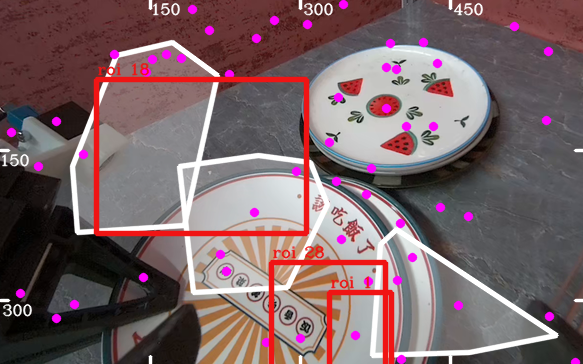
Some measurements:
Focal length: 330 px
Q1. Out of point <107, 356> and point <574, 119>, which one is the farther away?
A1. Point <574, 119>.

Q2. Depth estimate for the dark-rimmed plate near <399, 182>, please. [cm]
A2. 29.0 cm.

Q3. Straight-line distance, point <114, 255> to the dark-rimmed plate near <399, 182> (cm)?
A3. 21.3 cm.

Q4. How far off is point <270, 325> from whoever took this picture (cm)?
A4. 24.2 cm.

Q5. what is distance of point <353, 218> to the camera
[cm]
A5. 25.9 cm.

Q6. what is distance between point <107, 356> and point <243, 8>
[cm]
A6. 46.6 cm.

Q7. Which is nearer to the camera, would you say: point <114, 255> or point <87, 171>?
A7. Point <114, 255>.

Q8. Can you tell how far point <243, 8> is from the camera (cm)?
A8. 52.4 cm.

